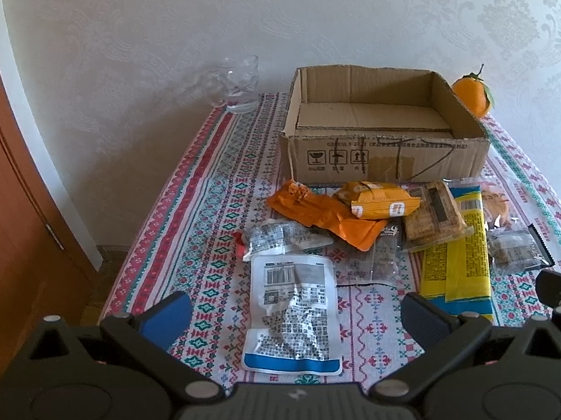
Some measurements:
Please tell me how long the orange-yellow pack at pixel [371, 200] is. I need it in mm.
approx. 79 mm
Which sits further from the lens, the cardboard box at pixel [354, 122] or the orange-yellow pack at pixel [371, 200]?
the cardboard box
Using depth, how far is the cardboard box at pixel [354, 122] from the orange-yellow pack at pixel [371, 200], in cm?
approx. 22.4 cm
